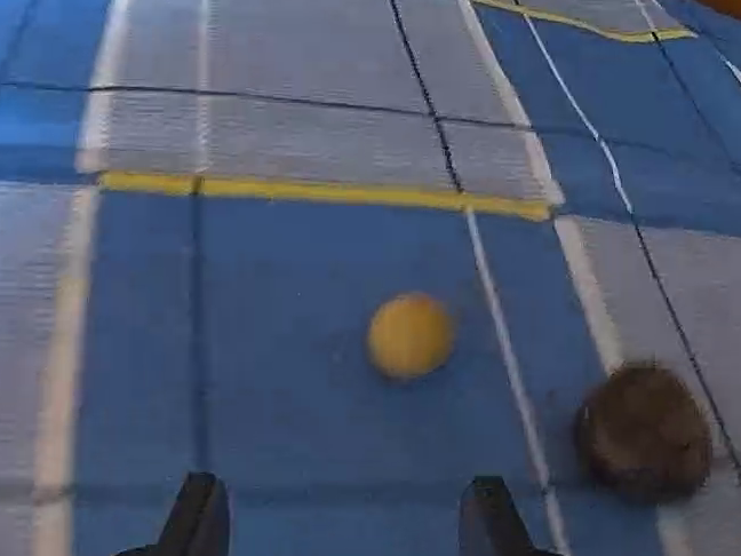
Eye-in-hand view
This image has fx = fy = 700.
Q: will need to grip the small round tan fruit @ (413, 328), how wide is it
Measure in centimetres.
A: About 2.6 centimetres.
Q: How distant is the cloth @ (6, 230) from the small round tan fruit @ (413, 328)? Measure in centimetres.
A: Estimated: 12.8 centimetres.
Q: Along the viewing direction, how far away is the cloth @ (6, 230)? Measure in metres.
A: Close to 0.202 metres.
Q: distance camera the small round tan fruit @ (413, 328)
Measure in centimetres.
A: The depth is 19.4 centimetres.
